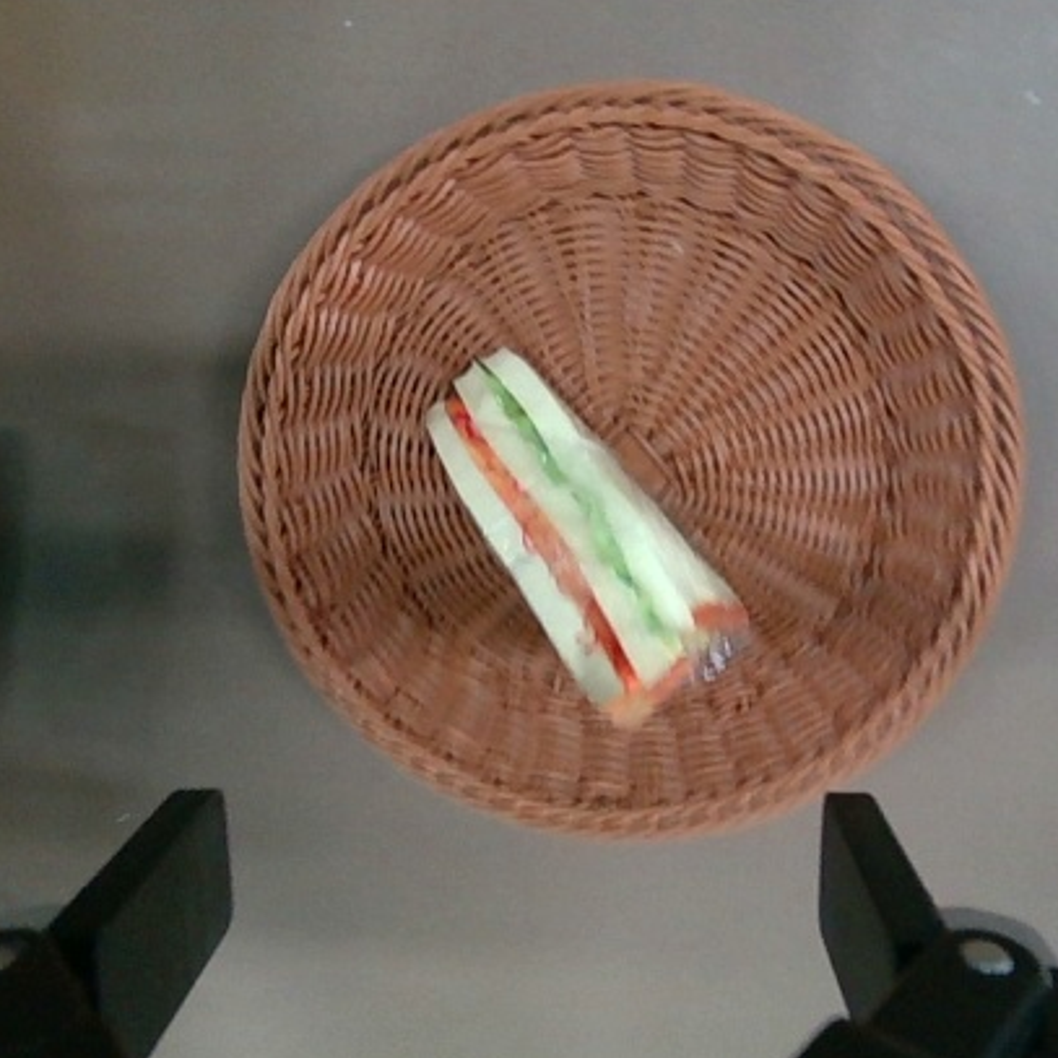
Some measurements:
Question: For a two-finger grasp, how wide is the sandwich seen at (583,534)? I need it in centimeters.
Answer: 5.3 centimeters

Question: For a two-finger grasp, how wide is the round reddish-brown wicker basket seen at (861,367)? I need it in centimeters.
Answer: 29.1 centimeters

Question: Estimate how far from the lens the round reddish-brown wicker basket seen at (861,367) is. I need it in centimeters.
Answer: 40.6 centimeters

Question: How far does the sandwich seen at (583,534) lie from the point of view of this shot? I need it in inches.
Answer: 13.5 inches

